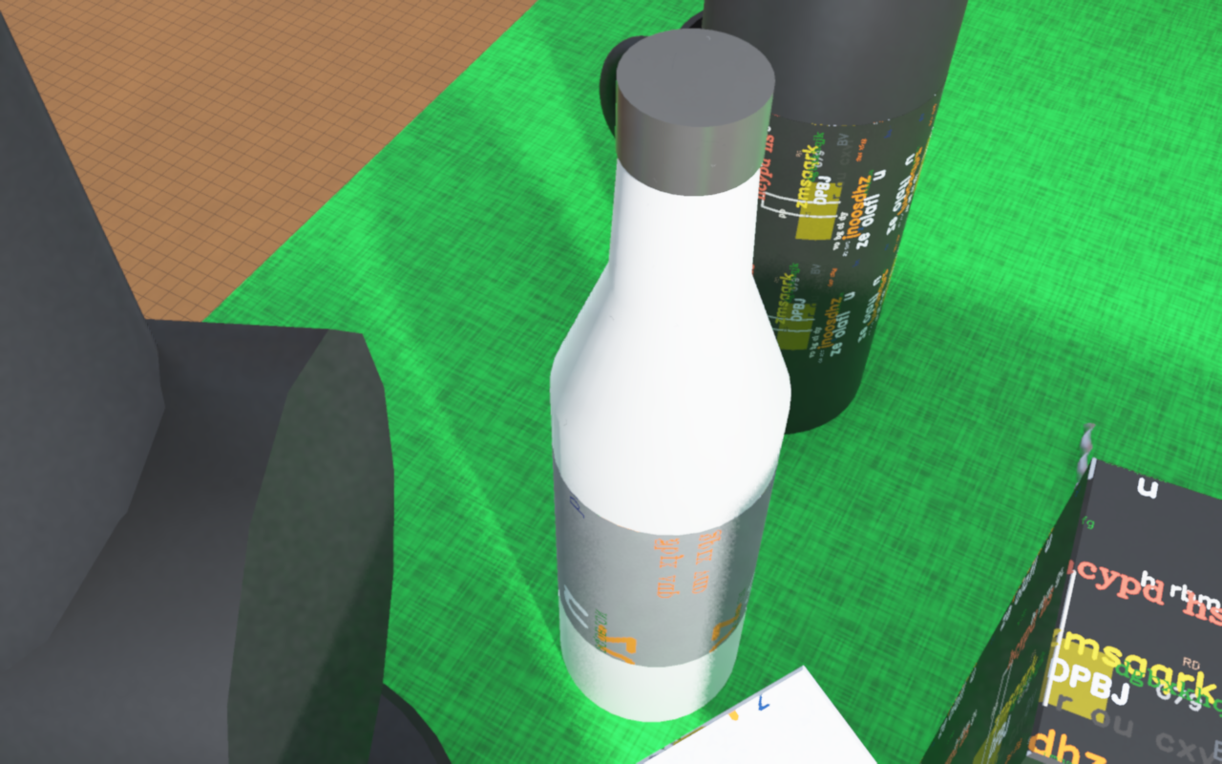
point-to-point distance the surface at 631,542–the bottle at 669,390 (centimeters)	5
spatial distance the surface at 258,64 to the surface at 864,214 (centimeters)	166
est. distance the surface at 789,201 to the surface at 30,663 (centimeters)	27
more distant of the bottle at 669,390 / the surface at 789,201	surface at 789,201
farther from lens, the surface at 502,760 or the surface at 631,542	surface at 502,760
3D dist the surface at 582,588 to the surface at 502,760 (centimeters)	8
the surface at 582,588 range from camera (centimeters)	34
distance from camera to the surface at 30,663 (centimeters)	16
